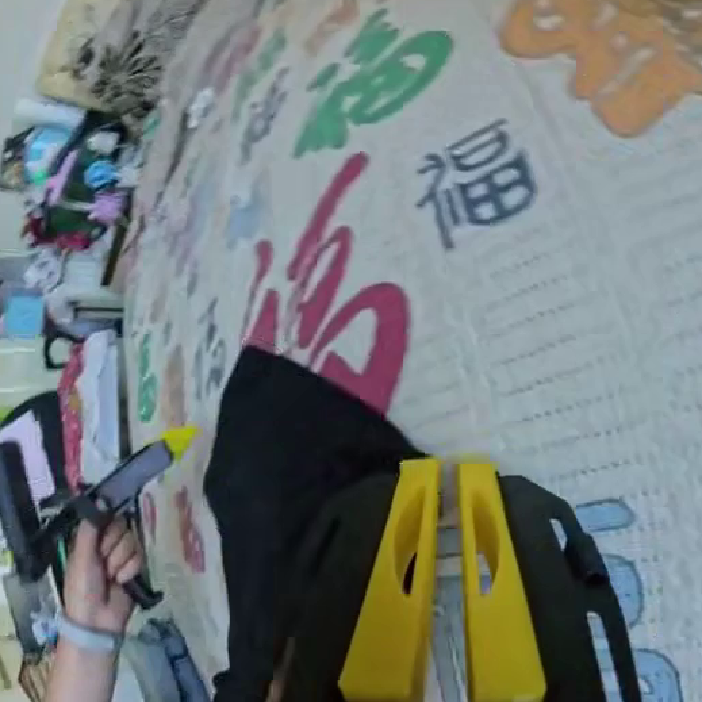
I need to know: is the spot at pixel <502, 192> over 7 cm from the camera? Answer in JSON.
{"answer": true}
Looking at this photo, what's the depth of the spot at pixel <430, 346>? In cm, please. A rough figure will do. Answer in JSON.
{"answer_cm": 16}
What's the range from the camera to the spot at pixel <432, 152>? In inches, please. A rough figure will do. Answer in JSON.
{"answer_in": 7}
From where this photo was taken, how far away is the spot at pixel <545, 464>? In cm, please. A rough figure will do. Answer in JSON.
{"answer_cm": 11}
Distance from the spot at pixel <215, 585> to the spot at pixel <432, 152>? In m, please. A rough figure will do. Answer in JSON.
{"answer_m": 0.42}
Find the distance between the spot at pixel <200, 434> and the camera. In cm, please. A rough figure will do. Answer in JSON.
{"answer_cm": 36}
